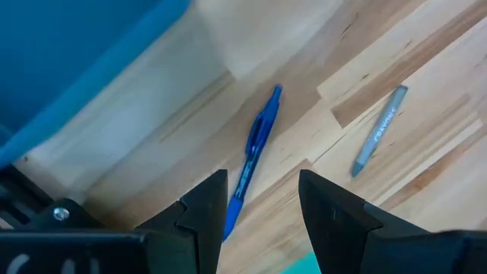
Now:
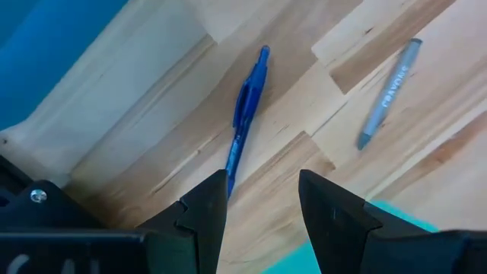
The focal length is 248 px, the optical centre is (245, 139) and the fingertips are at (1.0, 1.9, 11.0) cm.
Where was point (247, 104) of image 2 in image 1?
[260, 134]
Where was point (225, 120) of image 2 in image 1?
[238, 147]
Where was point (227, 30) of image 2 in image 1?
[246, 68]
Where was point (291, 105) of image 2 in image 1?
[296, 136]
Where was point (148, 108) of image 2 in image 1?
[167, 134]
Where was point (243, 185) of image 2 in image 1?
[250, 204]
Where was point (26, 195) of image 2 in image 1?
[48, 213]
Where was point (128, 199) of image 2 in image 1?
[141, 217]
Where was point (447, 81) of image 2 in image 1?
[426, 121]
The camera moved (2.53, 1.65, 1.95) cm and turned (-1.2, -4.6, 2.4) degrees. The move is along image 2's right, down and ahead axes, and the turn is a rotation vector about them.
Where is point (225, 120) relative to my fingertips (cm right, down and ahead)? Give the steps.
Match in image 1: (238, 147)
Lens distortion: small
With the camera's turn undone = (238, 147) rotated by (1.2, 4.6, -2.4) degrees = (258, 142)
Shift in x = 258 - 225 = 33 px
Pixels from centre = 258 - 245 = 13 px
Depth = (focal length × move right - pixels from centre × move ahead) / shift = (248 × 2.53 - 13 × 1.95) / 33 = (627.44 - 25.35) / 33 = 602.09 / 33 = 18.2 cm
Right of the camera = (x - centre x) × depth / focal length = (225 - 245) × 18.2 / 248 = -1.5 cm
Down from the camera = (y - centre y) × depth / focal length = (120 - 139) × 18.2 / 248 = -1.4 cm
Offset = (right, down, depth) - fingertips = (-1.5, -1.4, 18.2) - (1.0, 1.9, 11.0) = (-2.5, -3.3, 7.2) cm
Would the fingertips close on that exact spot? no
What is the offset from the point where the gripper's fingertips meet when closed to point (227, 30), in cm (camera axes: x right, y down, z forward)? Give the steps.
Match in image 1: (246, 68)
Lens distortion: small
With the camera's turn undone = (246, 68) rotated by (1.2, 4.6, -2.4) degrees = (263, 62)
Shift in x = 263 - 227 = 36 px
Pixels from centre = 263 - 245 = 18 px
Depth = (focal length × move right - pixels from centre × move ahead) / shift = (248 × 2.53 - 18 × 1.95) / 36 = (627.44 - 35.1) / 36 = 592.34 / 36 = 16.5 cm
Right of the camera = (x - centre x) × depth / focal length = (227 - 245) × 16.5 / 248 = -1.2 cm
Down from the camera = (y - centre y) × depth / focal length = (30 - 139) × 16.5 / 248 = -7.3 cm
Offset = (right, down, depth) - fingertips = (-1.2, -7.3, 16.5) - (1.0, 1.9, 11.0) = (-2.2, -9.2, 5.5) cm
Would the fingertips close on that exact spot? no
